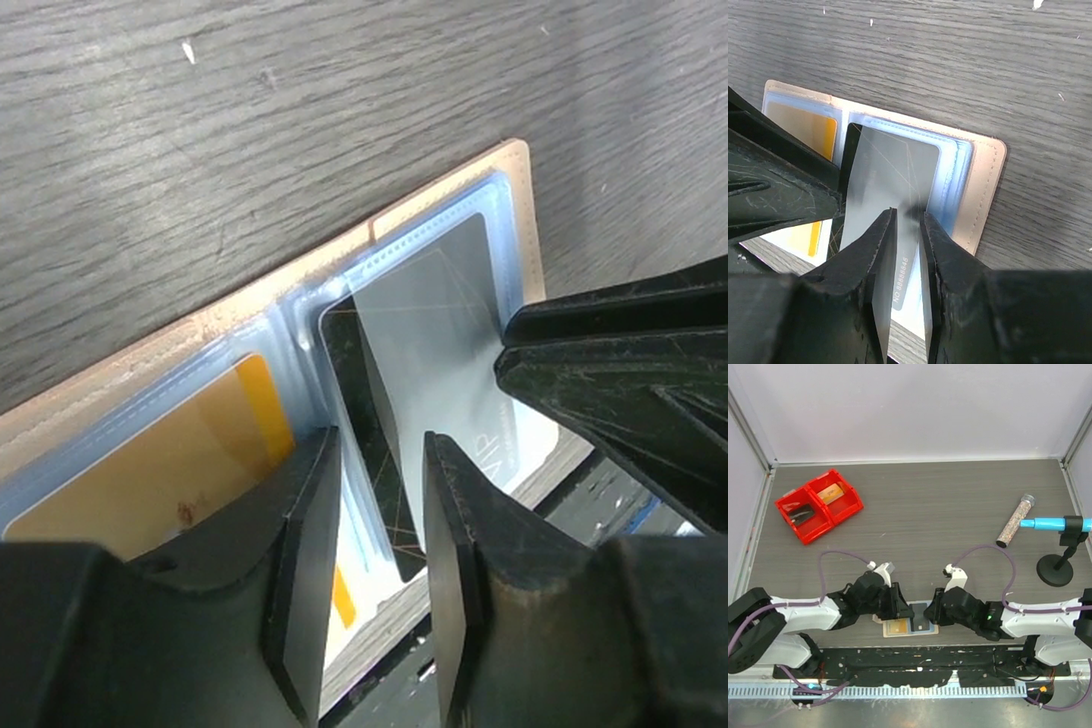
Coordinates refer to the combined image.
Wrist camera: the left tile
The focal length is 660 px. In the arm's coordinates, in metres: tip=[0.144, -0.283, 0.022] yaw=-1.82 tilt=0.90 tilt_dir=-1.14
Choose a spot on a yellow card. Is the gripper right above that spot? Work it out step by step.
Yellow card: pixel (157, 455)
Spot straight below the gripper: (357, 437)
Gap right in the picture ≈ -0.046 m
Gap up in the picture ≈ 0.011 m, after correcting for the viewing angle (in raw pixels, the point is below the landing spot)
Picture right, in the arm's axes = (cos(yaw), sin(yaw)) = (cos(-1.82), sin(-1.82)) = (-0.247, -0.969)
Picture up, in the arm's axes = (-sin(yaw), cos(yaw)) = (0.969, -0.247)
Move = gap right × picture right + gap up × picture up = -0.046 × (-0.247, -0.969) + 0.011 × (0.969, -0.247) = (0.022, 0.042) m
Target = tip + move = (0.144, -0.283) + (0.022, 0.042) = (0.166, -0.241) m
Length of the move = √(0.022² + 0.042²) = 0.047 m
Lined up (within 0.02 m)? 0.047 ≥ 0.02, so no
